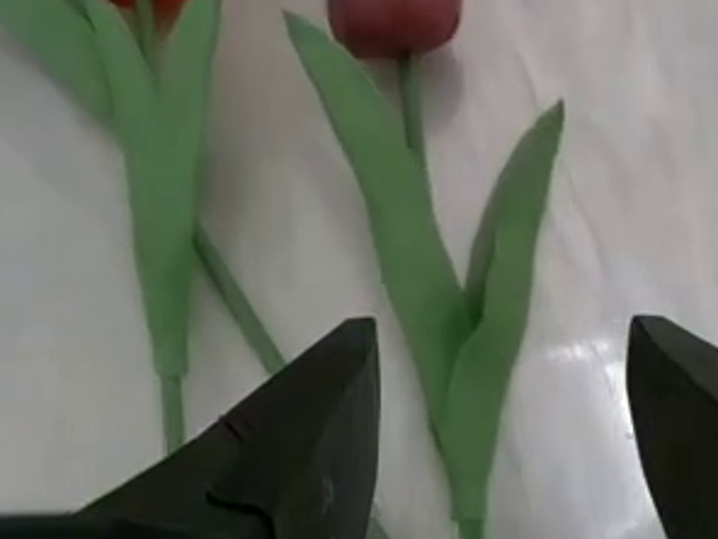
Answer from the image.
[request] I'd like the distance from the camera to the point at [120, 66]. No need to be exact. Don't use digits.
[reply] Twenty-one centimetres
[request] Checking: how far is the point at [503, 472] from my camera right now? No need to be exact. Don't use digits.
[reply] Eighteen centimetres
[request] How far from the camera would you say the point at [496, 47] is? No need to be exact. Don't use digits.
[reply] Twenty-two centimetres
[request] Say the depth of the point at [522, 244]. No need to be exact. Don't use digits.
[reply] Nineteen centimetres
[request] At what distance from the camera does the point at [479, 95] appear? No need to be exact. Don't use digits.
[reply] Twenty-one centimetres
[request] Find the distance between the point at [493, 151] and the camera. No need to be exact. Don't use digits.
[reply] Twenty-one centimetres
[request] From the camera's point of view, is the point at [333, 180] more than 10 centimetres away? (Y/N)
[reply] Y
